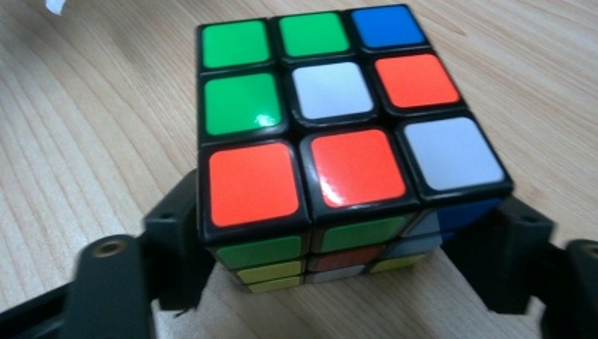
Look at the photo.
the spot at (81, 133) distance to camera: 127 millimeters
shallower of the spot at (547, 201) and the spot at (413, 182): The spot at (413, 182)
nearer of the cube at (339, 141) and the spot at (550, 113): The cube at (339, 141)
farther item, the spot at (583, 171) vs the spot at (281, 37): The spot at (583, 171)
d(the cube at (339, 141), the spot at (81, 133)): 123 millimeters
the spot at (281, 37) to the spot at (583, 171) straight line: 131 millimeters
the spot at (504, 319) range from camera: 93 millimeters
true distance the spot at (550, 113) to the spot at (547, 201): 46 millimeters
